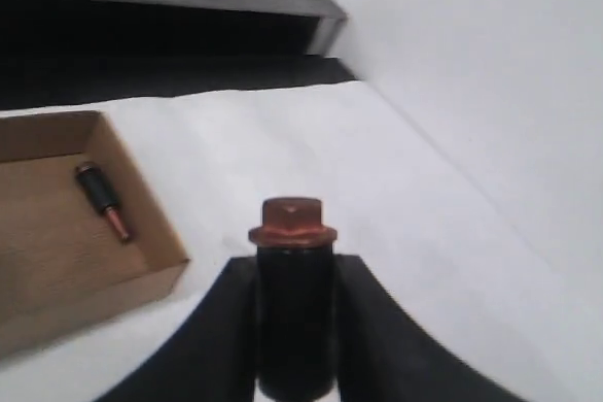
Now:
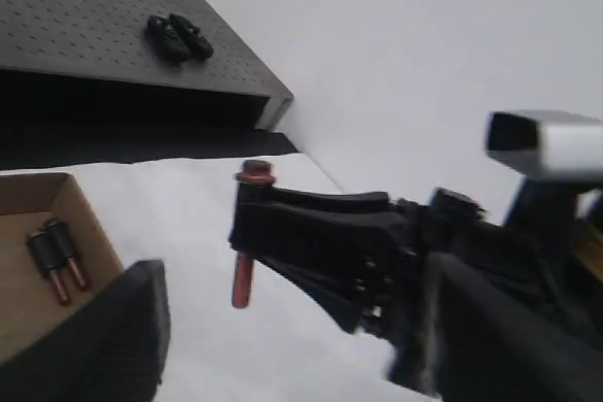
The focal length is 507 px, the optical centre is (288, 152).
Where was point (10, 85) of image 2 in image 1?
[27, 13]
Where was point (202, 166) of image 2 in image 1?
[250, 98]
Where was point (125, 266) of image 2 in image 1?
[173, 215]
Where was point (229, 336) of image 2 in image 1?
hidden
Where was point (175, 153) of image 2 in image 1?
[220, 85]
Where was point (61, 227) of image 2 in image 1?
[96, 174]
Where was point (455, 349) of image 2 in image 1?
on the gripper
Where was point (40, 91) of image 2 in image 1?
[62, 19]
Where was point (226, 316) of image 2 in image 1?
hidden
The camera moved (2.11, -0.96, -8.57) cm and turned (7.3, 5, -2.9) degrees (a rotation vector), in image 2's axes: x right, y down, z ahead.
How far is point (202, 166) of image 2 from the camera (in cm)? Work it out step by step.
Same point in image 1: (250, 98)
Lens distortion: small
With the camera's turn undone = (250, 98) rotated by (-7.3, -5, 2.9) degrees = (207, 160)
Disparity in y = 160 - 166 = -6 px, too small to triangulate
Depth by eye ≈ 69.2 cm
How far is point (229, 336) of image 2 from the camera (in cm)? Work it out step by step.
Same point in image 1: hidden, so can't triangulate
Depth by eye ≈ 50.2 cm
